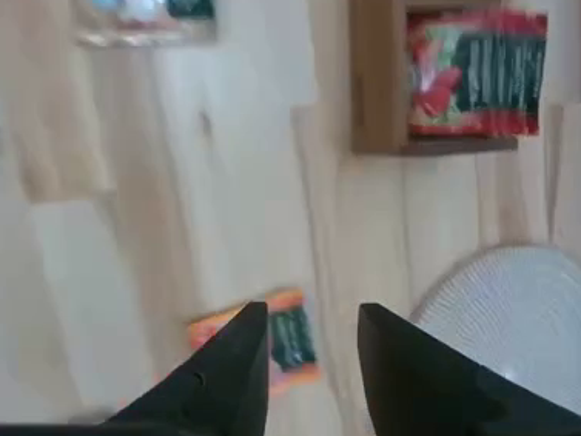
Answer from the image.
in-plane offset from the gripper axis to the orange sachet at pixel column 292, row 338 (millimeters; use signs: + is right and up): 5, -124
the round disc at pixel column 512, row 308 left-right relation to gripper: right
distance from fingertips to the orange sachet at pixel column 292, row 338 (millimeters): 224
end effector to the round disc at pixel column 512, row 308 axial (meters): 0.24
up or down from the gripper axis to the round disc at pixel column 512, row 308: down
